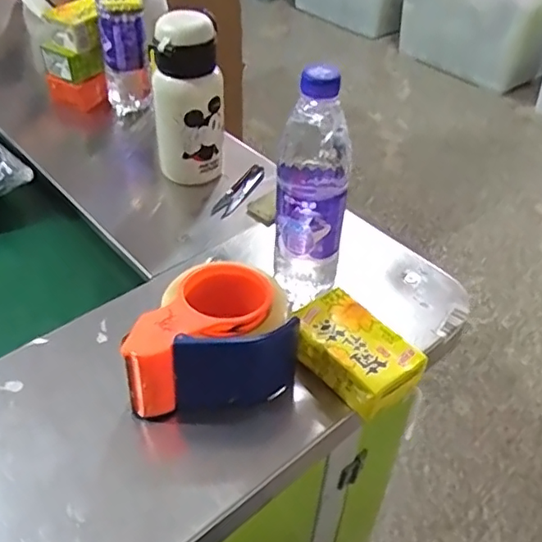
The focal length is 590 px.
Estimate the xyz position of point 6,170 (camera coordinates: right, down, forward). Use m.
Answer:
(-0.307, -0.116, 0.684)

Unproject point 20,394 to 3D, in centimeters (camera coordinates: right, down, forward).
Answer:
(-21.0, 10.4, 49.5)

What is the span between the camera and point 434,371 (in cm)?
142.6

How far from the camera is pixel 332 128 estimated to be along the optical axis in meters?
0.48

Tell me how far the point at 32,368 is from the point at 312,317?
249 mm

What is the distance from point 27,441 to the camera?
1.524 ft

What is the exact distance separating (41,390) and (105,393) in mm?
54

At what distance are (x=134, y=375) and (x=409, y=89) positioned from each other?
2.55m

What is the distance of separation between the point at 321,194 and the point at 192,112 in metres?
0.25

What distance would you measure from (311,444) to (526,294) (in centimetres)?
135.0

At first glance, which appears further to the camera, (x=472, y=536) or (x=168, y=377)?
(x=472, y=536)

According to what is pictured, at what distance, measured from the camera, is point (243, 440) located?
495 millimetres

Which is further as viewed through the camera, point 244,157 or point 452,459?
point 452,459

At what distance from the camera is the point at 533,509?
117.0cm

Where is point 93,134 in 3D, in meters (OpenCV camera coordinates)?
(-0.277, -0.213, 0.919)

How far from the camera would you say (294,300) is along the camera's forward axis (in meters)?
0.58

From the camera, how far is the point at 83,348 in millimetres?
540

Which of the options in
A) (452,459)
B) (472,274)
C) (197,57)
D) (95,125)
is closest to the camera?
(197,57)

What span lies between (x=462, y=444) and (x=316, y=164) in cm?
99.4

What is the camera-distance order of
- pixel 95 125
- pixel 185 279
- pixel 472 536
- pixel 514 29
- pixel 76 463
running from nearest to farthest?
pixel 76 463
pixel 185 279
pixel 95 125
pixel 472 536
pixel 514 29

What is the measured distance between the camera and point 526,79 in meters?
2.61

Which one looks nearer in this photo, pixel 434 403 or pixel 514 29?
pixel 434 403

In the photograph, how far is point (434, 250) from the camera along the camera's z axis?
179.9 centimetres
